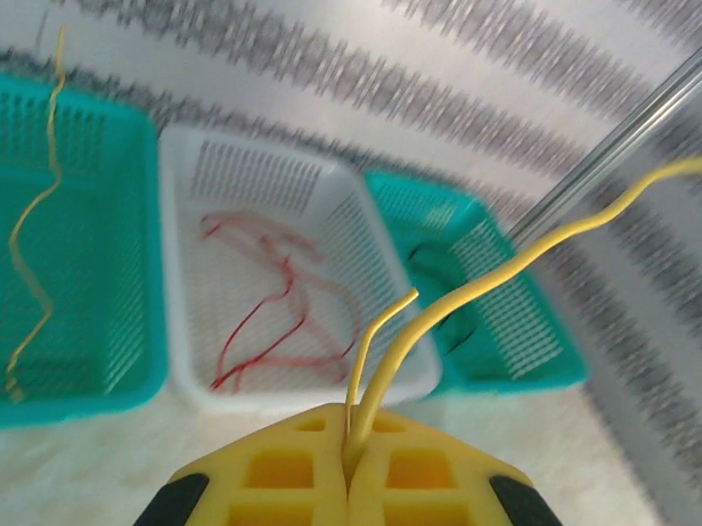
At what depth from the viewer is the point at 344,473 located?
65 millimetres

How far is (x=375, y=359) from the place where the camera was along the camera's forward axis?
51.4 centimetres

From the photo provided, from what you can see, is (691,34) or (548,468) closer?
(548,468)

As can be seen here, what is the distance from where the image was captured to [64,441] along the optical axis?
0.353 m

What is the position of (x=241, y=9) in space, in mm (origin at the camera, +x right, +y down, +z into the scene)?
(-122, -282, 493)

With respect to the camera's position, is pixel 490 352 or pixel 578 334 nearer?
pixel 490 352

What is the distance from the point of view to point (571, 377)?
0.577 meters

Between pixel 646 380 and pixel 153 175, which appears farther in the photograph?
pixel 646 380

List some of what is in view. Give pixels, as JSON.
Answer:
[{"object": "black cable", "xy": [460, 339]}]

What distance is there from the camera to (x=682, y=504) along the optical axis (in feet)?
2.214

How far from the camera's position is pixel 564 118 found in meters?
0.748

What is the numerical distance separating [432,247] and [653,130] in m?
0.426

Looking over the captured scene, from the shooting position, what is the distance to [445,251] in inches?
31.37

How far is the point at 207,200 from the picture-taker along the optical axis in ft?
1.904

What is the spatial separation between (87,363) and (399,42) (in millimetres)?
509

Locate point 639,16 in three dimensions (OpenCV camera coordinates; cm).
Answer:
(40.6, -34.7, 63.0)

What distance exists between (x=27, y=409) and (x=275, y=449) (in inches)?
10.94

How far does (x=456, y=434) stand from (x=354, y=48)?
0.500 meters
